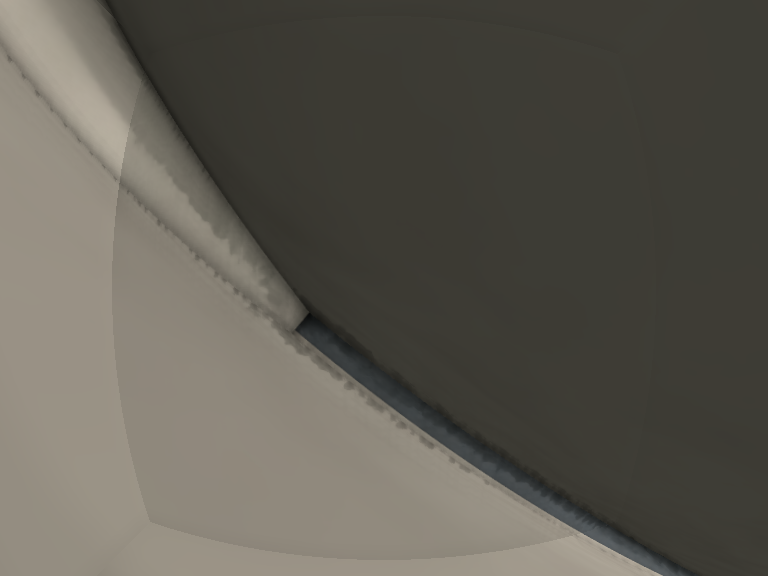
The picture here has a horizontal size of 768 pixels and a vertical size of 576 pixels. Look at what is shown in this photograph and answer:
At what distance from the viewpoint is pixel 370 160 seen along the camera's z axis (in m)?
0.190

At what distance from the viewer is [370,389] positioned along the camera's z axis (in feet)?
4.541

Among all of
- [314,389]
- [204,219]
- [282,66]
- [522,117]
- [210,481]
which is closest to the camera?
[210,481]

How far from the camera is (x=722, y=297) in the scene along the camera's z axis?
87mm

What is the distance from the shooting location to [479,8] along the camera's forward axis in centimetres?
7.6

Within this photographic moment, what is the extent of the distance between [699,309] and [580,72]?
106 mm

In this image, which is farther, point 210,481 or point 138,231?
point 138,231

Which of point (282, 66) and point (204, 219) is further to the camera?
point (204, 219)

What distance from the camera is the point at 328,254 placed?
1.416 feet

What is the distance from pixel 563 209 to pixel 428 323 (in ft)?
0.893

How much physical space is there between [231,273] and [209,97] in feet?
1.962

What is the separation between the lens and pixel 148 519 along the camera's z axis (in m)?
0.019

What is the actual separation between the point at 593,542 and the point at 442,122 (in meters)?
1.917

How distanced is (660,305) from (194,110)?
43.8 cm

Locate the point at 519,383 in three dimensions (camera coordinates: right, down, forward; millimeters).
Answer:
(144, 102, 340)

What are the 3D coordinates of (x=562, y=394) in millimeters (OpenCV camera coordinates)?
(165, 99, 281)

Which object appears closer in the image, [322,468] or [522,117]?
[322,468]

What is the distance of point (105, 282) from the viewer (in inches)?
2.29

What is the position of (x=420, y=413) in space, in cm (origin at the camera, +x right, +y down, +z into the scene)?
(15.0, 51.6, 135.5)

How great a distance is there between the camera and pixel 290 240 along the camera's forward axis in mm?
519

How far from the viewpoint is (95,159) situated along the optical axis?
0.952ft

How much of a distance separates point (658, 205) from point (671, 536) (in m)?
0.993

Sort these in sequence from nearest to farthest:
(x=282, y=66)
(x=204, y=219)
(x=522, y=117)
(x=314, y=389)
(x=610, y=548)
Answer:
(x=522, y=117) < (x=282, y=66) < (x=314, y=389) < (x=204, y=219) < (x=610, y=548)
